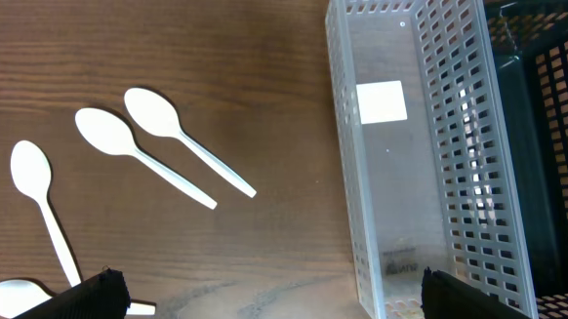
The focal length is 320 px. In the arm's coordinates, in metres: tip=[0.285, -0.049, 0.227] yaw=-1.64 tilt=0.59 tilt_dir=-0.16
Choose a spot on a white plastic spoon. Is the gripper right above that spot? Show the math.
White plastic spoon: at (16, 296)
Going straight down, the gripper lands at: (254, 237)
Offset right in the picture ≈ -0.236 m
Offset up in the picture ≈ -0.059 m
Picture right, in the arm's axes = (cos(yaw), sin(yaw)) = (cos(-1.64), sin(-1.64)) = (-0.069, -0.998)
Picture up, in the arm's axes = (-sin(yaw), cos(yaw)) = (0.998, -0.069)
Move = offset right · picture right + offset up · picture up = -0.236 · (-0.069, -0.998) + (-0.059) · (0.998, -0.069) = (-0.043, 0.240) m
New position = tip + move = (0.285, -0.049) + (-0.043, 0.240) = (0.242, 0.191) m
Length of the move = √((-0.043)² + 0.240²) = 0.244 m
Lined up (within 0.02 m)? 0.244 ≥ 0.02, so no
